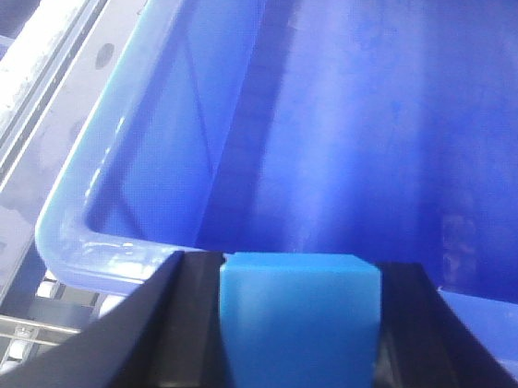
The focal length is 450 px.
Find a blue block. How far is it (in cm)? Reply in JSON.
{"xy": [300, 313], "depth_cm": 9.3}
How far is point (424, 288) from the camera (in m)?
0.101
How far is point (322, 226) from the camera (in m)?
0.360
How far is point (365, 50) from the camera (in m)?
0.469
